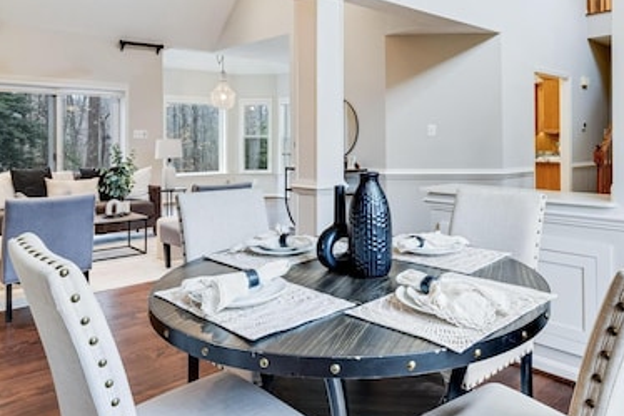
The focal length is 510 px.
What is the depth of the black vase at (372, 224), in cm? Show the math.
Opposite edges: (370, 170), (370, 278)
Physical size: about 34.4 cm
Size in the image = 278 - 170 = 108 px
Depth = focal length * physical size / size in the image = 510 * 34.4 / 108 = 162.4 cm
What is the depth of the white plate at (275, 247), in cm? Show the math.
Opposite edges: (246, 246), (315, 245)
Physical size: about 26.8 cm
Size in the image = sqrt((315 - 246)^2 + (246 - 245)^2) = 69 px
Depth = focal length * physical size / size in the image = 510 * 26.8 / 69 = 198.1 cm
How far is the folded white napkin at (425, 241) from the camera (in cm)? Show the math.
Opposite edges: (393, 247), (467, 240)
Physical size: about 28.5 cm
Size in the image = sqrt((467 - 393)^2 + (247 - 240)^2) = 74 px
Depth = focal length * physical size / size in the image = 510 * 28.5 / 74 = 196.4 cm
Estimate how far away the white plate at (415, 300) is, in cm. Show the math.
Opposite edges: (393, 292), (433, 311)
Physical size: about 11.5 cm
Size in the image = sqrt((433 - 393)^2 + (311 - 292)^2) = 44 px
Depth = focal length * physical size / size in the image = 510 * 11.5 / 44 = 133.3 cm
